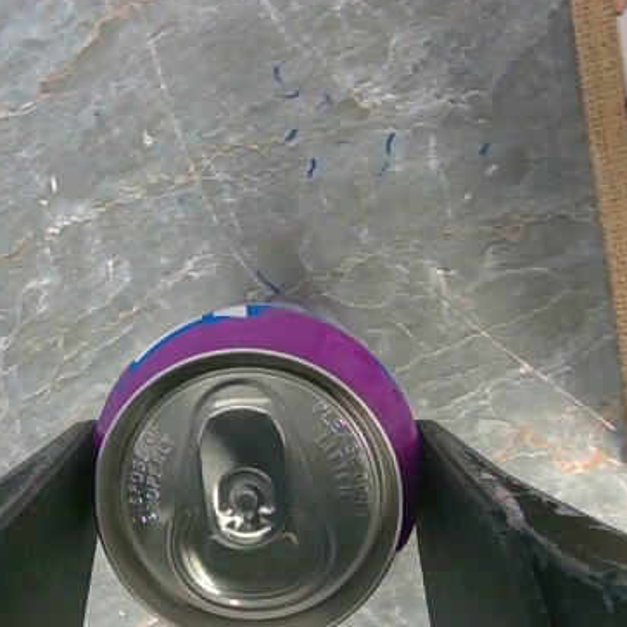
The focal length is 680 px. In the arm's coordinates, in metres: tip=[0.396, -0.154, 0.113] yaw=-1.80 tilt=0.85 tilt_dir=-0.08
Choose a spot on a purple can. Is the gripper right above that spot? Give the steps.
Purple can: at (251, 489)
Spot straight below the gripper: (256, 436)
Error right in the image: about 0.005 m
Error up in the image: about -0.003 m
Image right, in the arm's axes = (cos(yaw), sin(yaw)) = (cos(-1.80), sin(-1.80)) = (-0.227, -0.974)
Image up, in the arm's axes = (-sin(yaw), cos(yaw)) = (0.974, -0.227)
Move = error right * image right + error up * image up = 0.005 * (-0.227, -0.974) + (-0.003) * (0.974, -0.227) = (-0.004, -0.004) m
Target = tip + move = (0.396, -0.154) + (-0.004, -0.004) = (0.392, -0.158) m
Length of the move = sqrt((-0.004)^2 + (-0.004)^2) = 0.006 m
Lined up (within 0.02 m)? 0.006 < 0.02, so yes
